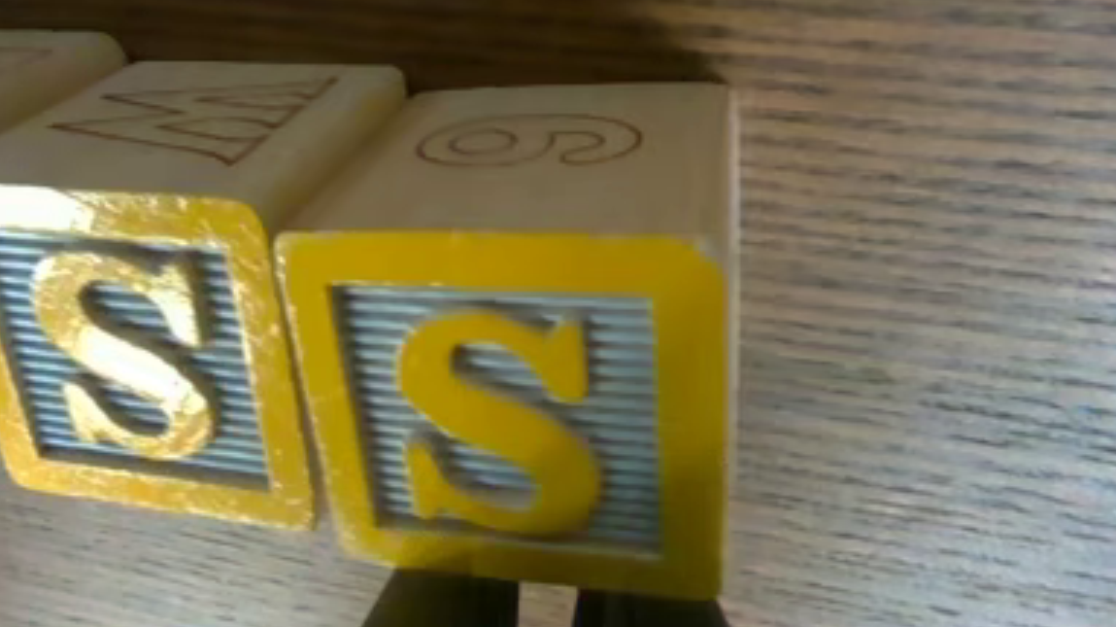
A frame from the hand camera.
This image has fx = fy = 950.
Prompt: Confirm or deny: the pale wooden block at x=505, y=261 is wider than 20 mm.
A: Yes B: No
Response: A

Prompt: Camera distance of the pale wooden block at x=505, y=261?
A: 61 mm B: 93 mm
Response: A

